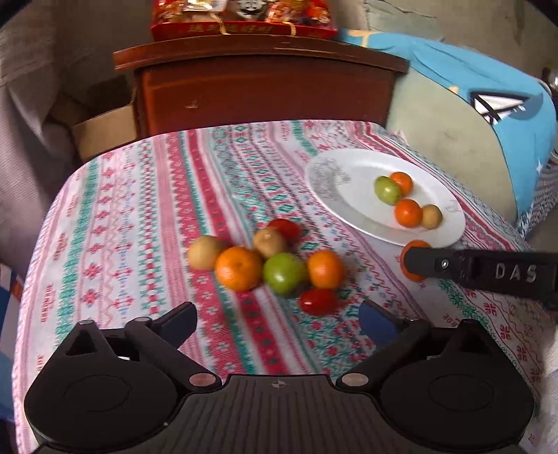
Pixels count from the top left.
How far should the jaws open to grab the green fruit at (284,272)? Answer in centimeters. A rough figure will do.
Just about 3 cm.

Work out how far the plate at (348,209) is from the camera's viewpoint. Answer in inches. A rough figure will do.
I'd estimate 10 in.

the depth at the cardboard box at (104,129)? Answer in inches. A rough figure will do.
It's about 14 in away.

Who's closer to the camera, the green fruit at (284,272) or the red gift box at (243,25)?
The nearer one is the green fruit.

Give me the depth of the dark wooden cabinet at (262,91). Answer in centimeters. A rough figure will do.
The camera is 33 cm from the dark wooden cabinet at (262,91).

